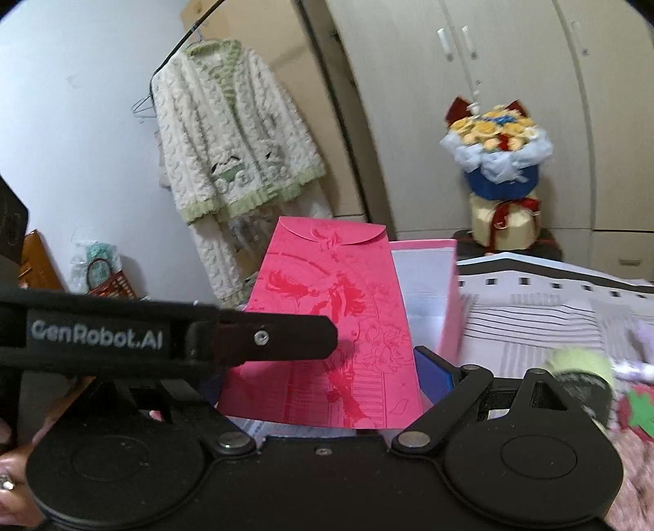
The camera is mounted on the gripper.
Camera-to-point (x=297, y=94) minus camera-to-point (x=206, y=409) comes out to 0.970 m.
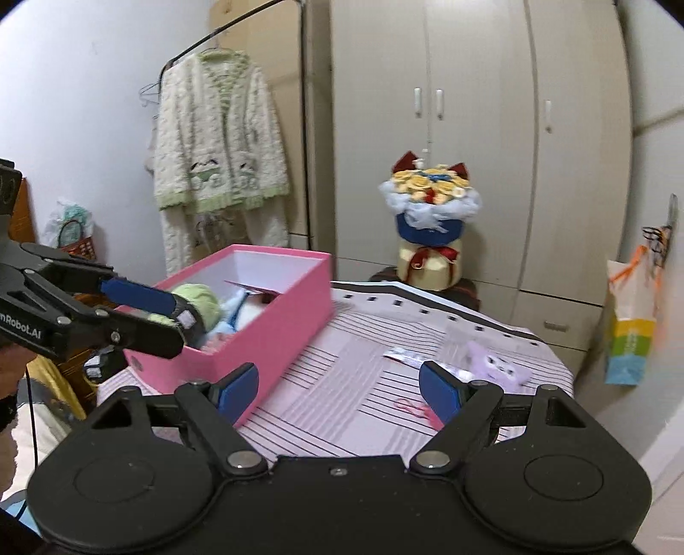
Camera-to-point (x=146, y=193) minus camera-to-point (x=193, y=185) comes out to 0.391 m.
